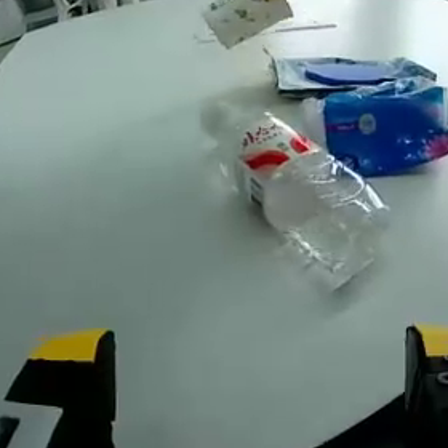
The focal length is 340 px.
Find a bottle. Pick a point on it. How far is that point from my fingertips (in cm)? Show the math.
Where the fingertips would meet: pixel (253, 314), depth: about 12.4 cm
Bottle: pixel (330, 215), depth: about 19.5 cm
Ahead = object depth - fingertip depth = 19.5 - 12.4 = 7.1 cm
Right of the fingertips: about 4.4 cm
Down from the fingertips: about -3.2 cm
Total distance = sqrt(ahead^2 + right^2 + down^2) = sqrt(7.1^2 + 4.4^2 + (-3.2)^2) = 8.9 cm
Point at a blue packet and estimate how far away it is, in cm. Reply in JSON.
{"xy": [394, 127], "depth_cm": 29.0}
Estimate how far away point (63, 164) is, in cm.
29.7
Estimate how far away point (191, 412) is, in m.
0.141
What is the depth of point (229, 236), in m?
0.232
